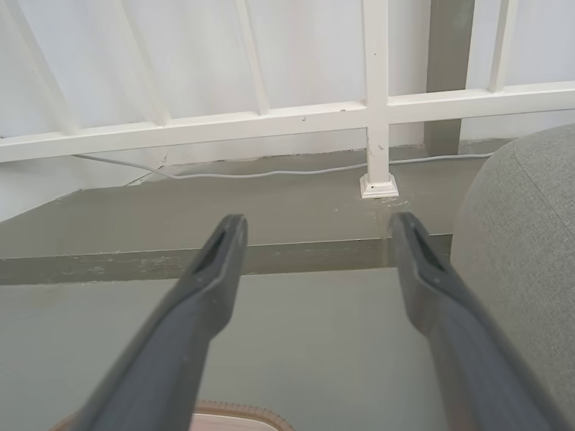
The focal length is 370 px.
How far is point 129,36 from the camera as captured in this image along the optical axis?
605mm

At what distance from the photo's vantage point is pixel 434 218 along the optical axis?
2.111 ft

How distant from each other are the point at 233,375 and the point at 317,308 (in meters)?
0.17

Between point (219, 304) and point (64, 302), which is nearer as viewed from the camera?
point (219, 304)

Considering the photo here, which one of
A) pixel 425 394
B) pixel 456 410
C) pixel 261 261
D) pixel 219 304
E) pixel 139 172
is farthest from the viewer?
pixel 139 172

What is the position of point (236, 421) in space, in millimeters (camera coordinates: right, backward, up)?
(-50, -376, -207)

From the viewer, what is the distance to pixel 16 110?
0.80m

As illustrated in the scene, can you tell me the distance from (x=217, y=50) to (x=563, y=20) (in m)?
0.74

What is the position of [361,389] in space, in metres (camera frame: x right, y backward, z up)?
(0.101, -0.502, -0.236)

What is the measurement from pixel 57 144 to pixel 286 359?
613 millimetres

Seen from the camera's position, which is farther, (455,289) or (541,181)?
(541,181)

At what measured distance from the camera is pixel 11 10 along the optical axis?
58.9cm

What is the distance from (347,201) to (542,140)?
42.8 cm

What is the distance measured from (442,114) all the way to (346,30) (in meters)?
0.32

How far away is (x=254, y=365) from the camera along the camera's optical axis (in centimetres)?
55.8

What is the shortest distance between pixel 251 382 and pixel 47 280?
522 millimetres

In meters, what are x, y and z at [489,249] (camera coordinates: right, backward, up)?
(0.189, -0.331, -0.032)

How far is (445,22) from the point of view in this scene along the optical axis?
696 mm

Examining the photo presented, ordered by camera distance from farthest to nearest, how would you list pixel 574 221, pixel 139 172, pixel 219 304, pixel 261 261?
pixel 139 172, pixel 261 261, pixel 574 221, pixel 219 304

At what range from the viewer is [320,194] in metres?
0.77

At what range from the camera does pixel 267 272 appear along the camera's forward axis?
70.2cm

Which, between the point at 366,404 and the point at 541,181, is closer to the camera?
the point at 541,181

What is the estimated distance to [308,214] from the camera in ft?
2.36
